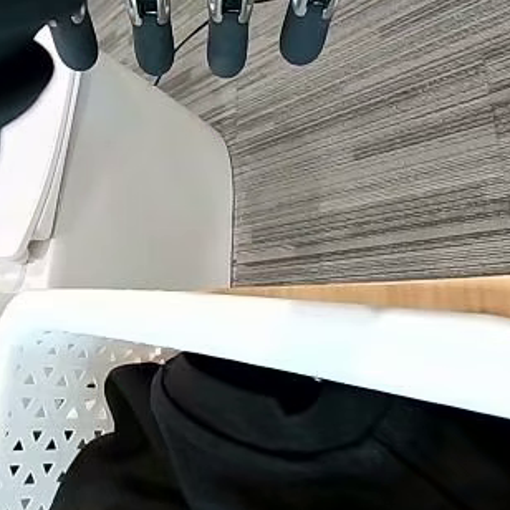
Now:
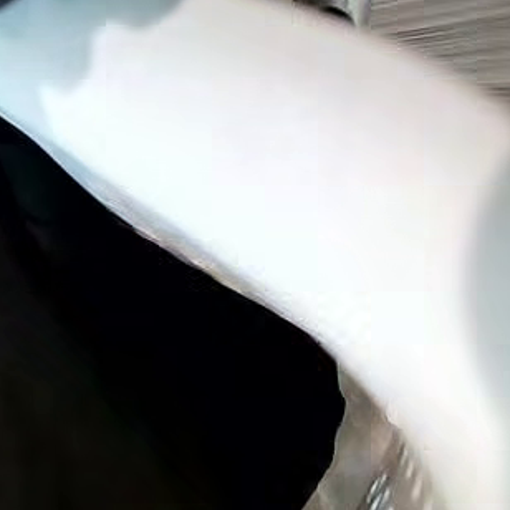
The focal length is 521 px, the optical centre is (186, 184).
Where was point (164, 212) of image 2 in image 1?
moved
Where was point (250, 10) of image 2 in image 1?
moved
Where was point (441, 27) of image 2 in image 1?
out of view
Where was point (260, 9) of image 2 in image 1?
moved
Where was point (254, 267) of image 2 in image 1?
moved
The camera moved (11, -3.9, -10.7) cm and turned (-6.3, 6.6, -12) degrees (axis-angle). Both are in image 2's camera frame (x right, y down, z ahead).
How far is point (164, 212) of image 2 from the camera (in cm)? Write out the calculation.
In image 1: it moved, so can't triangulate
Estimated depth: about 6.8 cm
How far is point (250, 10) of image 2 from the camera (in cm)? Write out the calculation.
In image 1: it moved, so can't triangulate
Estimated depth: about 6.2 cm
